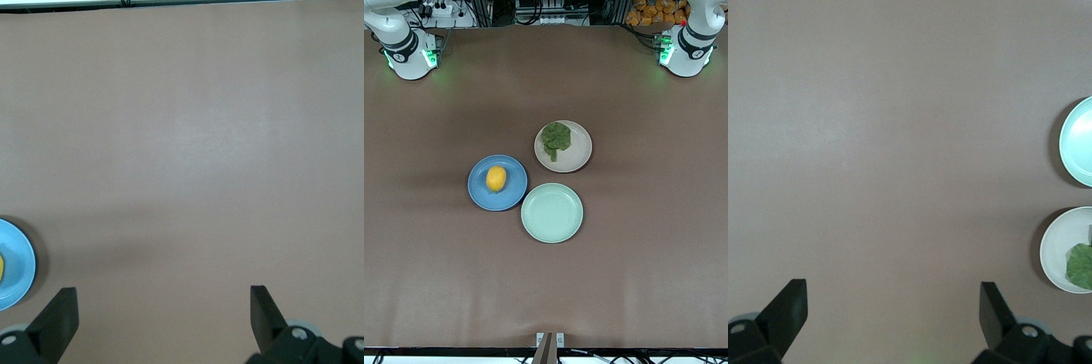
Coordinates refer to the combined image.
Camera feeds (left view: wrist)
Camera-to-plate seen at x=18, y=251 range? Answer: About 24.2 inches.
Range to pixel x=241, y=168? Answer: About 24.8 inches.
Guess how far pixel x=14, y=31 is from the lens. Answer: About 23.6 inches.
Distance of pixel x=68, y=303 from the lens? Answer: About 5.4 inches.
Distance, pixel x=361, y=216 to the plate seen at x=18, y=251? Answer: About 29.4 inches.
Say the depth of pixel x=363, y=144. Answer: About 25.1 inches.
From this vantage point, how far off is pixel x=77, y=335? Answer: About 24.9 inches.
